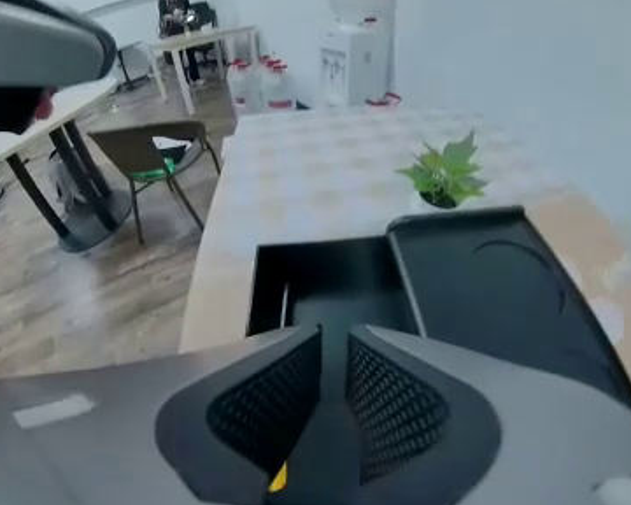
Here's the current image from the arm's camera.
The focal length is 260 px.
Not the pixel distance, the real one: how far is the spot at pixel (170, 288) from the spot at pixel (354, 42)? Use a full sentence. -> Going straight from the spot at pixel (170, 288) to the spot at pixel (354, 42) covers 140.4 cm.
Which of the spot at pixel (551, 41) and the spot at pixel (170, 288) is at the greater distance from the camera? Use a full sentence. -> As for the spot at pixel (551, 41) and the spot at pixel (170, 288), the farther away is the spot at pixel (170, 288).
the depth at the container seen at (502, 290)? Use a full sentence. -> From the lens, the container seen at (502, 290) is about 16.7 cm away.
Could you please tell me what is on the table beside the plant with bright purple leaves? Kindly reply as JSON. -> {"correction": "The plant's leaves are green, not purple.", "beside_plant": "an open black box-like case"}
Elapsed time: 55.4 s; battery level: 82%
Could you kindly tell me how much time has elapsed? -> 55.4 s
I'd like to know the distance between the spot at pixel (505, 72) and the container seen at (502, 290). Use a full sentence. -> The spot at pixel (505, 72) and the container seen at (502, 290) are 101.2 cm apart.
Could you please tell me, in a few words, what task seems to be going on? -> Possibly handling an open black box.
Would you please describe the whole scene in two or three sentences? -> A gripper with dark, textured finger pads reaches over a table with a pale checked surface, where an open black case sits near a small green potted plant. Behind it are a white water dispenser, several large bottles and a chair on a wood-look floor. Another table stands farther back in the white-walled room.
